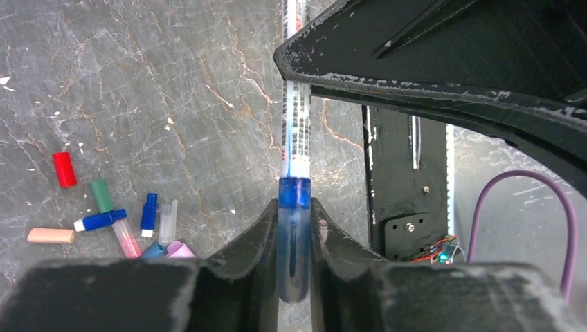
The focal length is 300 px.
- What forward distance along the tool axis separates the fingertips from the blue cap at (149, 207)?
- 6.9 cm ahead.
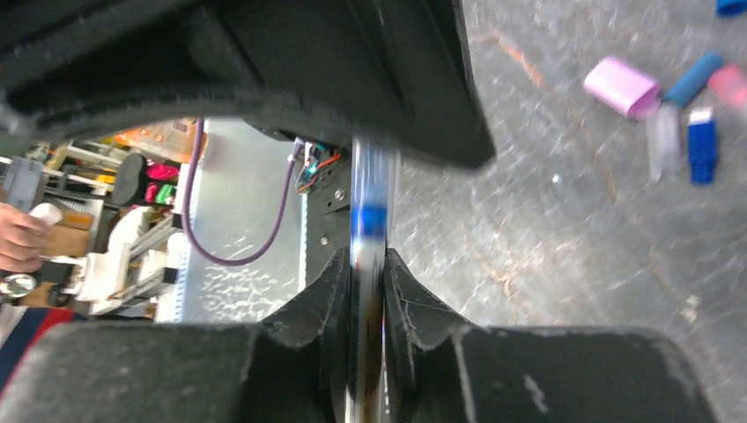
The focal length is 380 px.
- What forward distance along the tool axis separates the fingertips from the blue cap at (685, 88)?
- 11.7 cm ahead.
